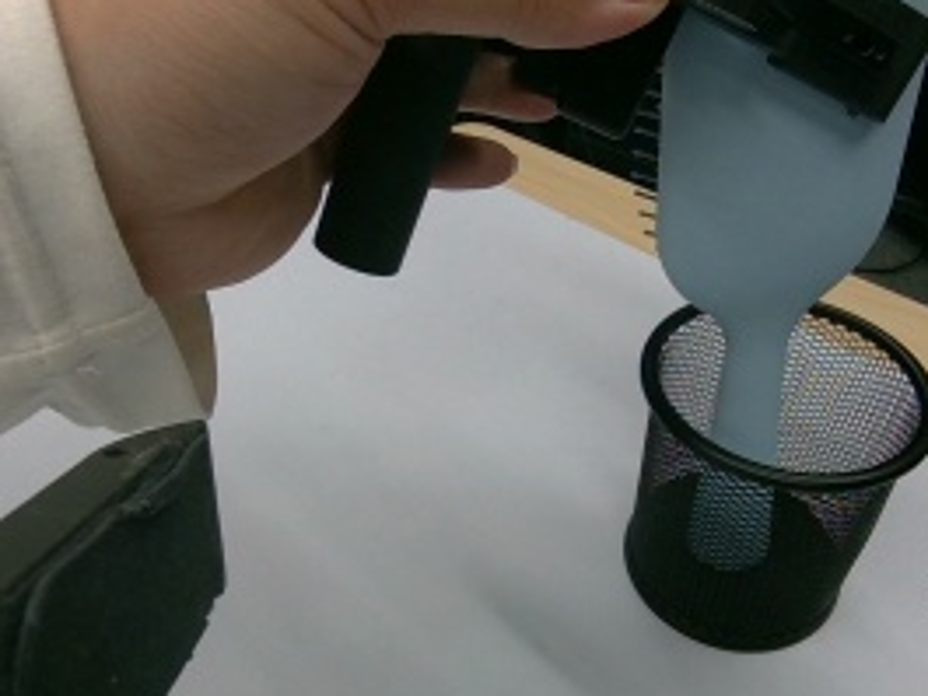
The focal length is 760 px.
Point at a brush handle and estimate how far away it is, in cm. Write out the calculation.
Position in the image: (400, 117)
Endpoints: (345, 129), (437, 163)
Size in pixels = √((437 - 345)² + (163 - 129)²) = 98 px
Real size ≈ 2.3 cm
Depth = focal length × real size / size in pixels = 760 × 2.3 / 98 = 17.8 cm
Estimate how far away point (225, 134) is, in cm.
14.2
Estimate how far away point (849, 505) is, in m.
0.219
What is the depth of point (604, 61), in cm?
17.9
